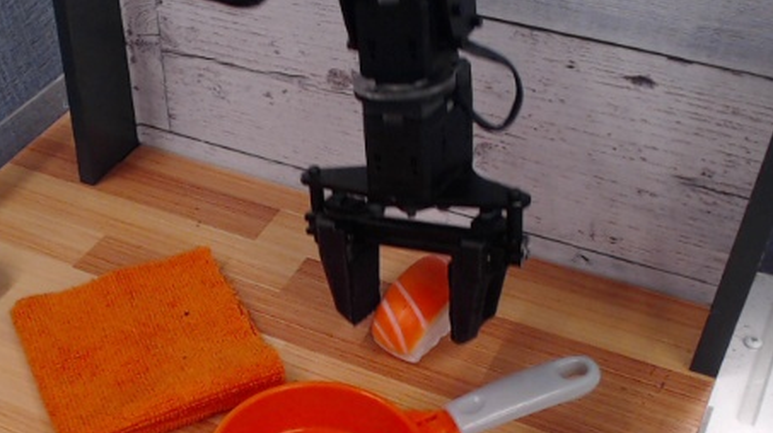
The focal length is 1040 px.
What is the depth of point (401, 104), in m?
0.39
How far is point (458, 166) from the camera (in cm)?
43.5
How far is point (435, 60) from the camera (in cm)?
39.5
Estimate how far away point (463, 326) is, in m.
0.44
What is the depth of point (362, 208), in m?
0.46
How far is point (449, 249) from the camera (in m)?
0.43
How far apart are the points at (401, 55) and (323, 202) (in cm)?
8.6
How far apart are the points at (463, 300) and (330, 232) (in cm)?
6.5
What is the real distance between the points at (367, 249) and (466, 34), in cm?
10.6
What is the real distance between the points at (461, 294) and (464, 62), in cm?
9.3
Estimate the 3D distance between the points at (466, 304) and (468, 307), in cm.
0.2
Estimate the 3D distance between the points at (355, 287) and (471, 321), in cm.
5.9
